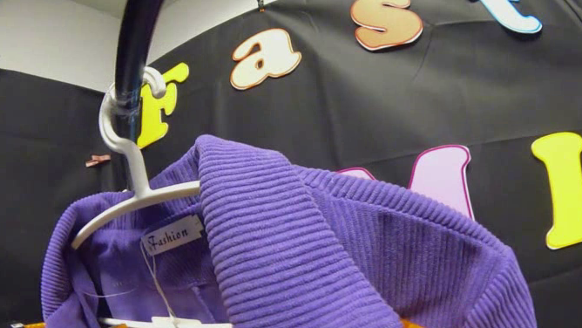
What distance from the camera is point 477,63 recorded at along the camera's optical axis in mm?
528

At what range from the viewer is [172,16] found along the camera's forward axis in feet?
5.039

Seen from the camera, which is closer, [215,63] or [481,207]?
[481,207]

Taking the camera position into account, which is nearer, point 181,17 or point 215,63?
point 215,63

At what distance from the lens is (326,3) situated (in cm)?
75.4

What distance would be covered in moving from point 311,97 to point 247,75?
9.16 inches

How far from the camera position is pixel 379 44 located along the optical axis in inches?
25.41

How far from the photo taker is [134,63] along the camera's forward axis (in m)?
0.126

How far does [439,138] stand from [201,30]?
1.268 m

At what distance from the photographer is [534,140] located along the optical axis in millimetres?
432

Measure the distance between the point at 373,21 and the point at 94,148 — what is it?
3.811 feet

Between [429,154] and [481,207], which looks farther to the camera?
[429,154]

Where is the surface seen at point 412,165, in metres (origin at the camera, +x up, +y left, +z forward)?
(0.001, -0.252, 0.544)

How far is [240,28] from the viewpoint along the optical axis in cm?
86.6

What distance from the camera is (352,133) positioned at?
2.028 ft

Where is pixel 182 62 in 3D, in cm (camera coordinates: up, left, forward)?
(43.7, 41.5, 93.6)

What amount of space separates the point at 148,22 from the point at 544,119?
2.326ft

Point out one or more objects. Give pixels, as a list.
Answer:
- sweater [301, 266]
- hanger [139, 197]
